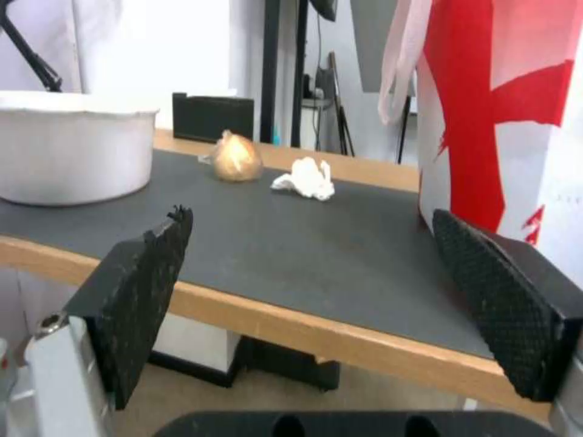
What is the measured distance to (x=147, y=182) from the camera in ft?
1.58

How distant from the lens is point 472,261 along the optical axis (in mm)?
101

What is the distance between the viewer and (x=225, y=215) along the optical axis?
0.40 meters

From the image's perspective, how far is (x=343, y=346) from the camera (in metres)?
0.23

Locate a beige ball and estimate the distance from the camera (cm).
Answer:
[236,158], 52.4 cm

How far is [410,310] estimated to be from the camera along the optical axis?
0.26 metres

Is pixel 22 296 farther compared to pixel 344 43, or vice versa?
pixel 344 43

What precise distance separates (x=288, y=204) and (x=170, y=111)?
0.69 meters

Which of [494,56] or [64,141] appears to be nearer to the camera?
[494,56]

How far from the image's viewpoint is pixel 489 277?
93 mm

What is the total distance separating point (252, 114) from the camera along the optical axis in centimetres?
87.8

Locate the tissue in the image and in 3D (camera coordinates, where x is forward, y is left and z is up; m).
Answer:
[307, 177], at (0.506, -0.028, 0.049)

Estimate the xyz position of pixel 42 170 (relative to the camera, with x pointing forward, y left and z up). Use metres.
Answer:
(0.356, 0.300, 0.041)

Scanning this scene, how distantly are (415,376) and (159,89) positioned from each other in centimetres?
99.1

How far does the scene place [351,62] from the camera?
9.342ft

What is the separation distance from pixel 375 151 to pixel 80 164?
2902 mm

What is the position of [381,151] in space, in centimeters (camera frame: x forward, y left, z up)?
(299.8, -91.7, 48.8)

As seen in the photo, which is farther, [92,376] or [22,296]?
[22,296]

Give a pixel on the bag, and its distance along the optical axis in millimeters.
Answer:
[504, 108], 212 millimeters

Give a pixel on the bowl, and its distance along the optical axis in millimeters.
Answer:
[73,145], 357 millimeters

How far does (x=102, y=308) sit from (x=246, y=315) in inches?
7.22
